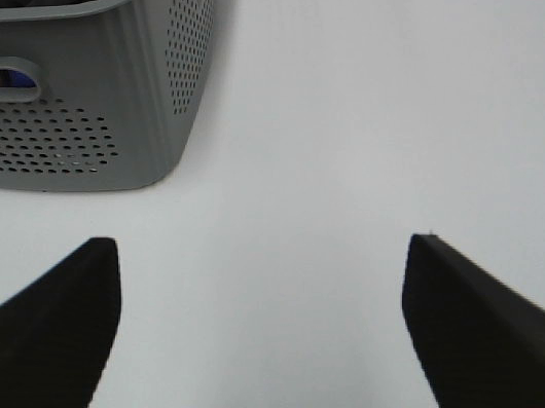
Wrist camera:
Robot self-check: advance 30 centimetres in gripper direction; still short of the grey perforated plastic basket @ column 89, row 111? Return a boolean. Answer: false
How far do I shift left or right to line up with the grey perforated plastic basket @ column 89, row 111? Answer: Just about 11.1 centimetres to the left.
